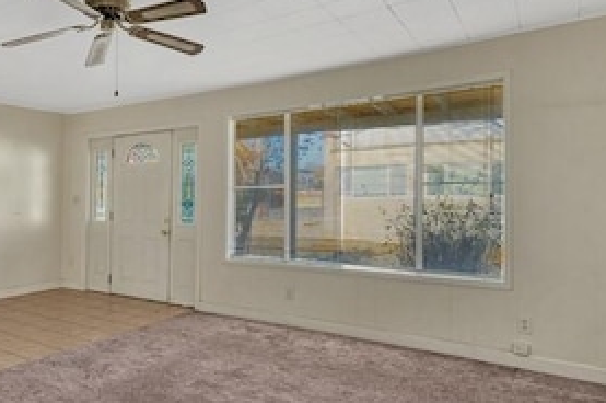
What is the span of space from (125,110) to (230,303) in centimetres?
282

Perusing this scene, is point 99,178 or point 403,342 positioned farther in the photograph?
point 99,178

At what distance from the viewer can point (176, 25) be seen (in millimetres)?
3736

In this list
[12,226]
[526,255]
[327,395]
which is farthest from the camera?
[12,226]

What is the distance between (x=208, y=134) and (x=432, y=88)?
2340 mm

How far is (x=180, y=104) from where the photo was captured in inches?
243

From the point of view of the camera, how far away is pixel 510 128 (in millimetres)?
4716

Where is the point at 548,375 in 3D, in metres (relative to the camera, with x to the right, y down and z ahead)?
(1.66, 1.27, 4.52)

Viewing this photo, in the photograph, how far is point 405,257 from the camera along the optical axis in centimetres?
514

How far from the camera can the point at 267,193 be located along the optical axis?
19.1 ft

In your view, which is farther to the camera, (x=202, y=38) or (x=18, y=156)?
(x=18, y=156)

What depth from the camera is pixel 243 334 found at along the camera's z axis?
5063mm

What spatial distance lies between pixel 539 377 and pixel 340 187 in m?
2.16

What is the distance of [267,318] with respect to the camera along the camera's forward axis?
5632 millimetres

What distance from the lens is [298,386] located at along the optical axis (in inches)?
148

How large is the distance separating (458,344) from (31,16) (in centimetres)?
417

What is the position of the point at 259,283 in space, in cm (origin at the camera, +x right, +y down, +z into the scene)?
(-52, 87, 570)

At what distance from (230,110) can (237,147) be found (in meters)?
0.42

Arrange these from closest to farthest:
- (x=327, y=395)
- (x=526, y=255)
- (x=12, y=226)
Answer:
1. (x=327, y=395)
2. (x=526, y=255)
3. (x=12, y=226)

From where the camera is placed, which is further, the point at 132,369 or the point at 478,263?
the point at 478,263

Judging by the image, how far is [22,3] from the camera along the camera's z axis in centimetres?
295

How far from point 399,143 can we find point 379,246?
946 mm

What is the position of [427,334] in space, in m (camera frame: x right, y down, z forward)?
(0.95, 1.12, 4.95)
